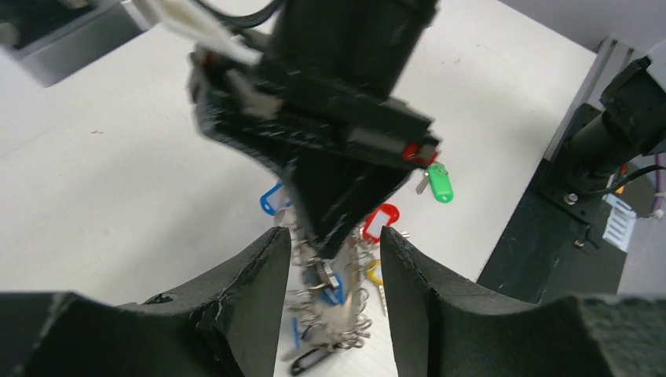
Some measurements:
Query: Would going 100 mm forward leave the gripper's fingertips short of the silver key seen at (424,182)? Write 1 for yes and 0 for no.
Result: 1
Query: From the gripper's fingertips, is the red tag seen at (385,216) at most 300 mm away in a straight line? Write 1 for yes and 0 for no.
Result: 1
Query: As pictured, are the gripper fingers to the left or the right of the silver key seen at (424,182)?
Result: left
